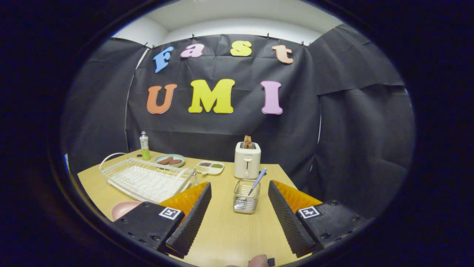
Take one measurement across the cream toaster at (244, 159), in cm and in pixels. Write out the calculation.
Real span ≈ 11.7 cm
Edges: (234, 159), (259, 161)
Apparent span = sqrt((259 - 234)^2 + (161 - 159)^2) = 25 px
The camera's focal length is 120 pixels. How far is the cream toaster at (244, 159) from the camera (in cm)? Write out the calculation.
Depth = focal length * real span / apparent span = 120 * 11.7 / 25 = 56.2 cm
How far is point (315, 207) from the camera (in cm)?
5.6
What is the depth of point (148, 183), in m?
0.358
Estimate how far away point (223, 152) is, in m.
0.887
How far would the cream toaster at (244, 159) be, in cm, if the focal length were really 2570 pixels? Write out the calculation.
Depth = focal length * real span / apparent span = 2570 * 11.7 / 25 = 1202.8 cm
